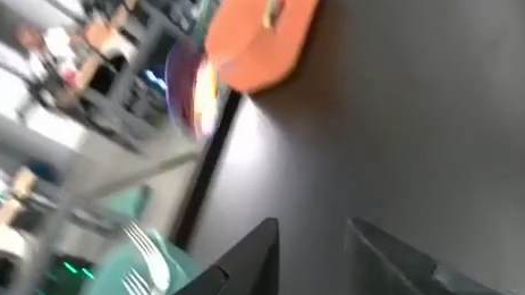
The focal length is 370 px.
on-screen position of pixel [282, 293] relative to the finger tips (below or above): below
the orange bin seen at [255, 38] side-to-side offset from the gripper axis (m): left by 0.04
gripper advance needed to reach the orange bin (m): 0.37
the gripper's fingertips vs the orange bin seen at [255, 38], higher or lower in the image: lower
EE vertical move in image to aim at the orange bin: up
